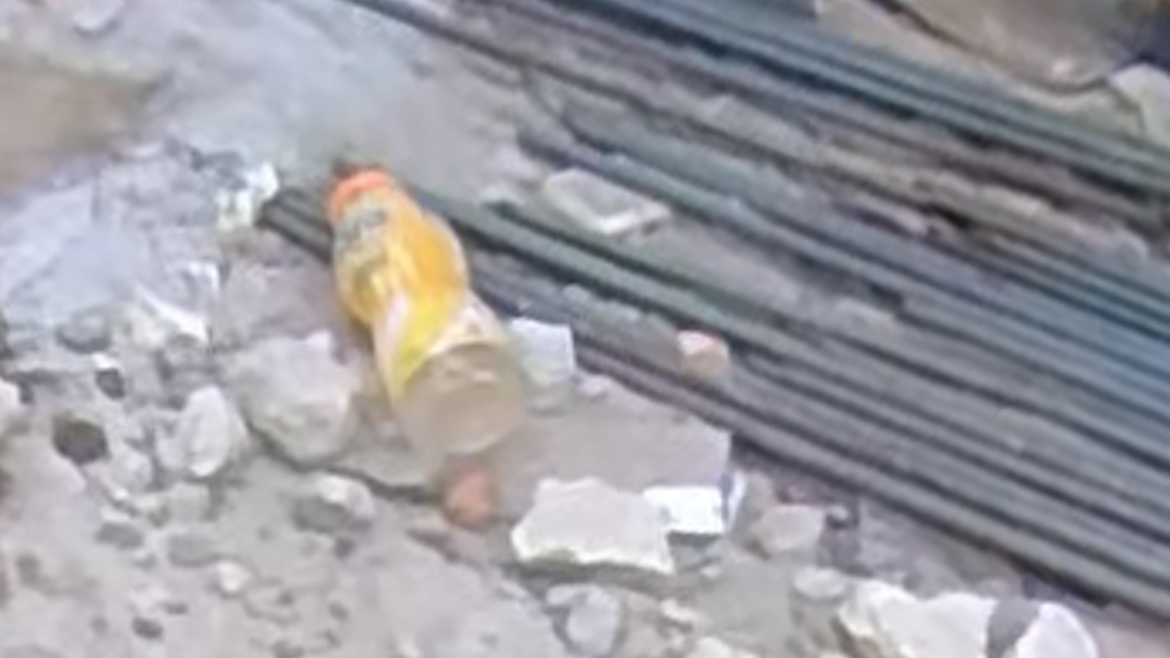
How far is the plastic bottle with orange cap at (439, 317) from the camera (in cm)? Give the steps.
Edge pixels: (346, 173), (492, 452)
Physical size ≈ 14.4 cm
Size in pixels = √((492 - 346)² + (452 - 173)²) = 315 px
Focal length ≈ 2320 px
Depth = focal length · physical size / size in pixels = 2320 · 14.4 / 315 = 106.1 cm
